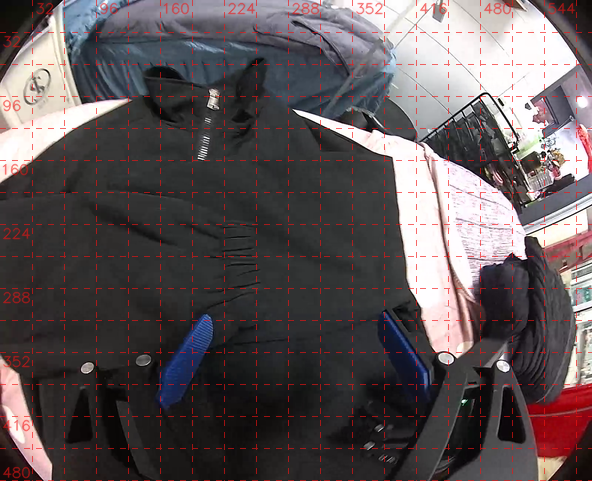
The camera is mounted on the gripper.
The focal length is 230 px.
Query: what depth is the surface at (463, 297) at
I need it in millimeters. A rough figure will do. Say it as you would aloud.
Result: Two hundred thirty-two millimetres.
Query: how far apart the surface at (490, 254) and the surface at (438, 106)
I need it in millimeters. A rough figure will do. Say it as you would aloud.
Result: One thousand seven millimetres.
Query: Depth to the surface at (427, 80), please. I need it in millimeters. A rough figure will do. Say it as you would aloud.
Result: Seven hundred forty-one millimetres.
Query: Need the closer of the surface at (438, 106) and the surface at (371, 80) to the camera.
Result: The surface at (371, 80).
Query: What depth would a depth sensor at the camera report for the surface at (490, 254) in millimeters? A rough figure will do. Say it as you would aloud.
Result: Two hundred eighty-two millimetres.
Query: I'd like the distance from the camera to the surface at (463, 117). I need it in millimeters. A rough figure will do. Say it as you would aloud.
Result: Seven hundred twenty-four millimetres.
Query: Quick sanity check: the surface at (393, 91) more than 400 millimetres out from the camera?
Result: Yes.
